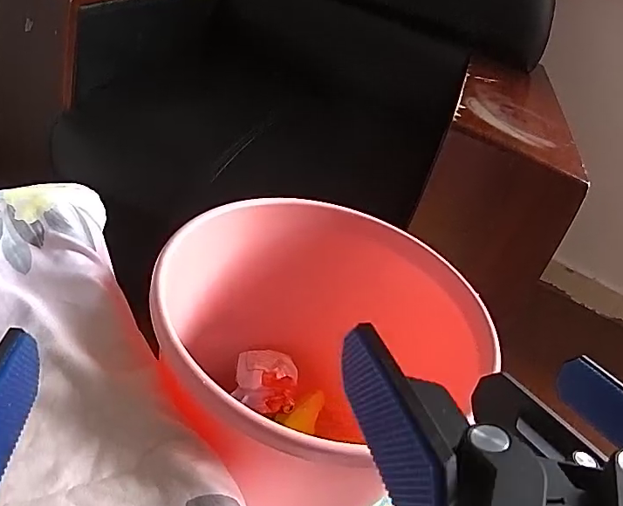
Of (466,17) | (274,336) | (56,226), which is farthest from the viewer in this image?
(466,17)

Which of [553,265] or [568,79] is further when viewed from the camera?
[553,265]

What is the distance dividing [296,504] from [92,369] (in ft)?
0.46

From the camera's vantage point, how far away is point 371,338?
0.383 feet

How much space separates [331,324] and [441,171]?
24.3 centimetres

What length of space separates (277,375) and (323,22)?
80.2 cm

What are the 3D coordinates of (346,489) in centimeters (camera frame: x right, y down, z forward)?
(2.4, 13.0, 27.8)

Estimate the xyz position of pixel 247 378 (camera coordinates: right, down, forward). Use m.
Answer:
(-0.051, 0.105, 0.441)

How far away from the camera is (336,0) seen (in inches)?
39.97

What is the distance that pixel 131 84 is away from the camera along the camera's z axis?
34.13 inches

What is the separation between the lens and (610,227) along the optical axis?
1.25 meters

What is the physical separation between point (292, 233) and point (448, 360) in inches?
5.98

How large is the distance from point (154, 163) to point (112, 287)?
1.398ft

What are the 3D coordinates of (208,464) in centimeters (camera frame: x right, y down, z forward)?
(-4.6, 10.4, 24.7)

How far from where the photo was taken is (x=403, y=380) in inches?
3.98

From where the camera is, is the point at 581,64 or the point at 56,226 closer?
the point at 56,226

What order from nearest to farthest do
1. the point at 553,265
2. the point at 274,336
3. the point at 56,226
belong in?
the point at 56,226, the point at 274,336, the point at 553,265

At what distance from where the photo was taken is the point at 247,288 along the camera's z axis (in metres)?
0.42

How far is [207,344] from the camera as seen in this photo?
42.7 centimetres

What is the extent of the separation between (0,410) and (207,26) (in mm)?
1074

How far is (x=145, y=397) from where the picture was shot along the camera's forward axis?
0.26 m

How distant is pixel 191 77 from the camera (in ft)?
3.12

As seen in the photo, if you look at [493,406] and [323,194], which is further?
[323,194]
